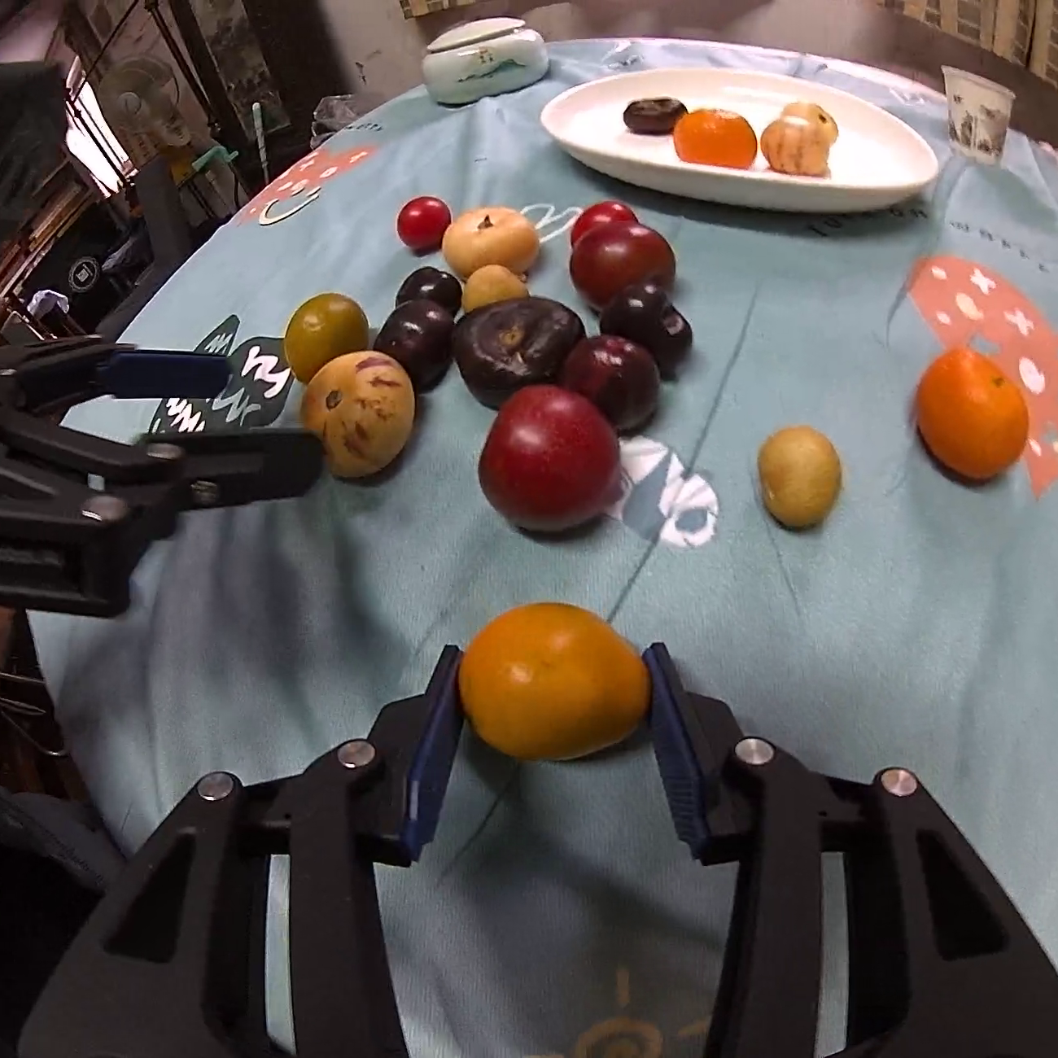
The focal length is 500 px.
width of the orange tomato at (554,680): 41 mm
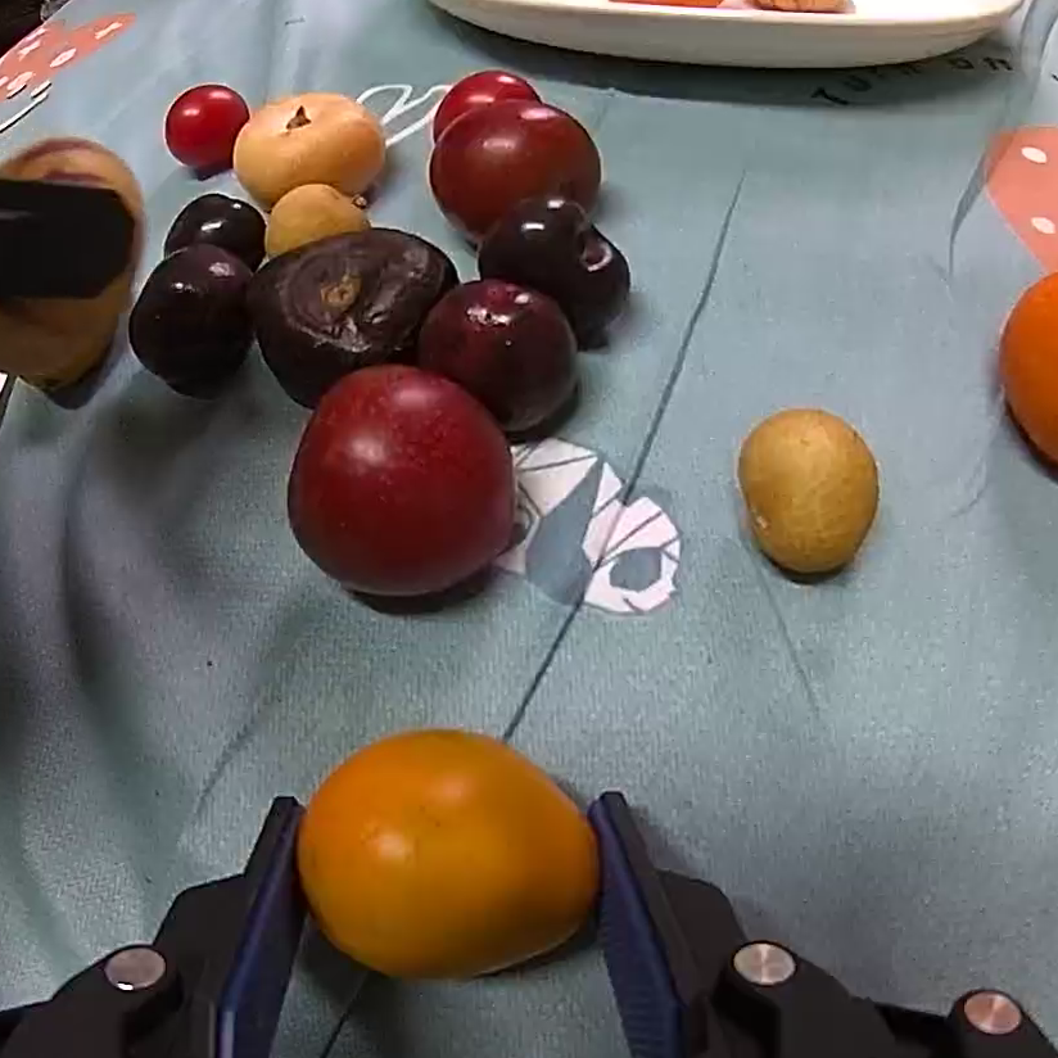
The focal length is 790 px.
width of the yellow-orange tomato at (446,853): 41 mm
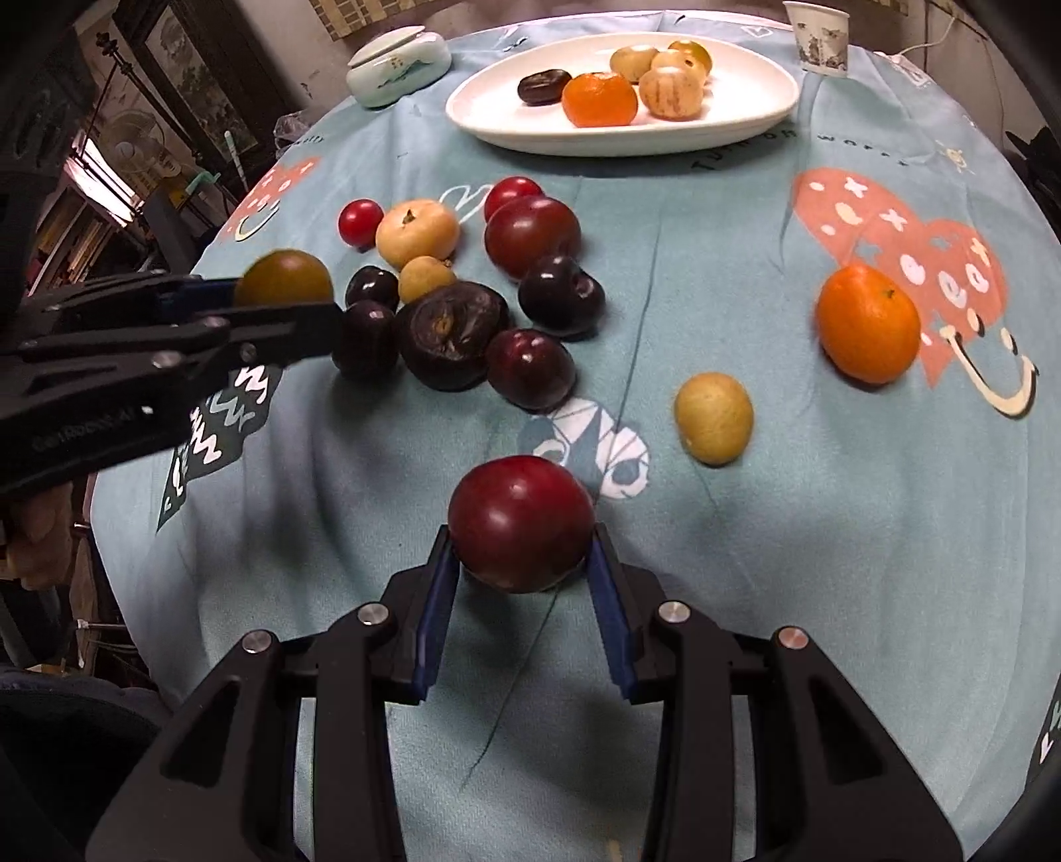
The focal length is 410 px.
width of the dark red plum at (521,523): 39 mm
